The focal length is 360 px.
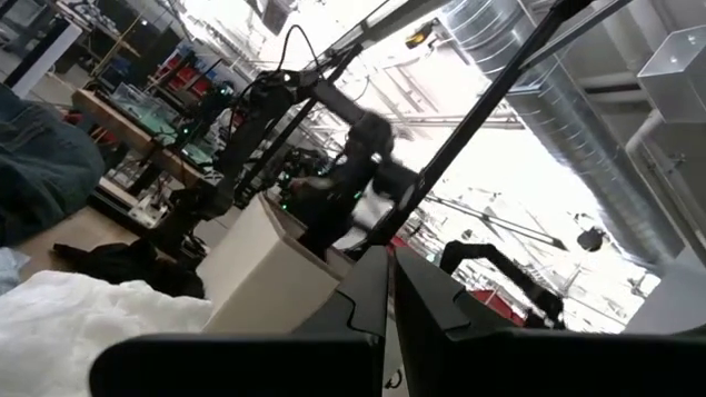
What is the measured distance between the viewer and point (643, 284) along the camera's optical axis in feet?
11.663

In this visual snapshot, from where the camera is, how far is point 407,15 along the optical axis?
2520mm

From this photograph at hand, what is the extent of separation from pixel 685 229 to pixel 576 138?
104.1cm

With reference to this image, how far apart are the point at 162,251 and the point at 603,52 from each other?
297.7 cm

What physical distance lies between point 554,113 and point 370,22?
5.473ft

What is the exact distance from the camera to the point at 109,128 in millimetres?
1572

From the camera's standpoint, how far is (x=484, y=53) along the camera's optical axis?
2913 mm

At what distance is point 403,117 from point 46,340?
516.5 centimetres

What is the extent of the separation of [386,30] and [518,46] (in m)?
1.043

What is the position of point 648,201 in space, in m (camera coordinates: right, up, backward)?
(2.621, -0.030, -3.137)

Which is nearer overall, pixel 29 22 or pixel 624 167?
pixel 624 167

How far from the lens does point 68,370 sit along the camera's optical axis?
0.654ft

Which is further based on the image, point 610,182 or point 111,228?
point 610,182

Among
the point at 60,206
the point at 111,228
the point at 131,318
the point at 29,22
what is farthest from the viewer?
the point at 29,22

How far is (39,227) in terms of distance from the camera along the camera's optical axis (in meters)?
0.441

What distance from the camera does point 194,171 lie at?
5.691 ft

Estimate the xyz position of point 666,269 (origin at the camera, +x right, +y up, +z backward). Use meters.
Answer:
(2.862, -0.650, -3.225)

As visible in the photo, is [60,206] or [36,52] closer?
[60,206]

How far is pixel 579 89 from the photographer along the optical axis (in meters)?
2.877

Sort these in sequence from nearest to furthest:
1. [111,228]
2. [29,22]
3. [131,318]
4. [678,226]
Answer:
[131,318], [111,228], [678,226], [29,22]

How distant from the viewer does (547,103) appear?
287.7 centimetres

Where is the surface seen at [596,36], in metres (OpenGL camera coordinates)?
(1.648, 1.098, -2.408)

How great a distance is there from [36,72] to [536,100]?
433.3 centimetres
